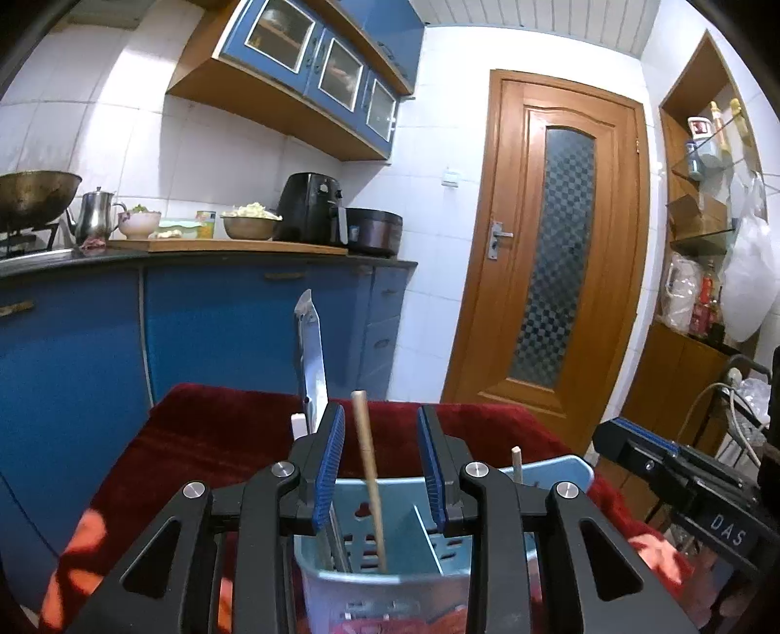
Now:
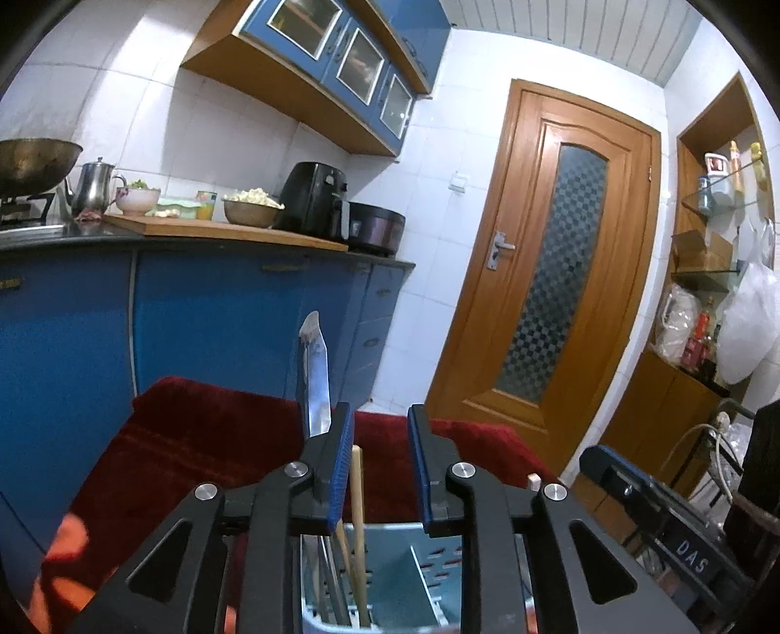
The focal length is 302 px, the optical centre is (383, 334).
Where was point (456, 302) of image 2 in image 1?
[461, 295]
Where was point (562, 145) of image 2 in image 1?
[547, 129]
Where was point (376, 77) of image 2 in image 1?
[357, 83]
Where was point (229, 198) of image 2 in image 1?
[228, 215]
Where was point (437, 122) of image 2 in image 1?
[423, 121]
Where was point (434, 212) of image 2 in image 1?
[430, 209]
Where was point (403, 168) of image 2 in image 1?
[395, 170]
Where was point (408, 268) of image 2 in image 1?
[410, 267]
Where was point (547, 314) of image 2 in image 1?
[553, 298]
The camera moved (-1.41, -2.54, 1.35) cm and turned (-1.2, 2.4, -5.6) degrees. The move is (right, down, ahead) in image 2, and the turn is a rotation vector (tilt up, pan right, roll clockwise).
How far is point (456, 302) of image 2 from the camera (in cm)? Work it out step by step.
Match in image 1: (461, 295)
Lens distortion: small
Without the rotation = (461, 295) rotated by (1.2, -2.4, 5.6) degrees = (452, 296)
Shift in y = 296 − 302 = -6 px, too small to triangulate
Depth by eye ≈ 139.5 cm
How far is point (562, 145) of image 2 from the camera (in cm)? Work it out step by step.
Match in image 1: (547, 129)
Lens distortion: too large to triangulate
Depth by eye ≈ 104.6 cm
